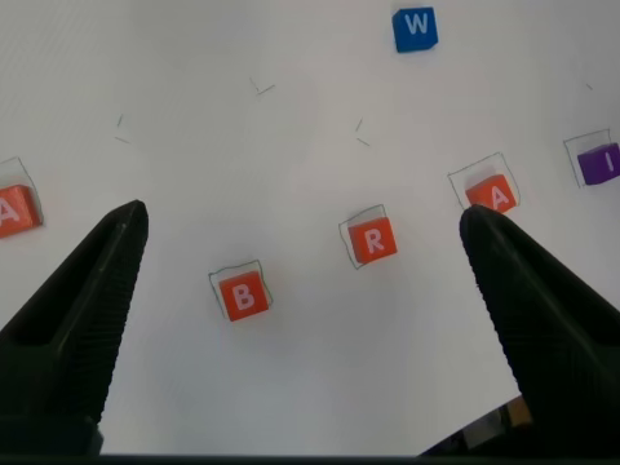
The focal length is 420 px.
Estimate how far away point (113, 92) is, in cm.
30.2
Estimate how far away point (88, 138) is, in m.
0.299
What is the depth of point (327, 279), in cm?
33.2
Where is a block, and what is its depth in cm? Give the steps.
Position in the image: (8, 212)
Opposite edges: (1, 190), (14, 232)
Span in pixels = sqrt((14 - 1)^2 + (232 - 190)^2) = 44 px
Real span ≈ 2.9 cm
Distance = focal length * real span / span in pixels = 420 * 2.9 / 44 = 27.7 cm
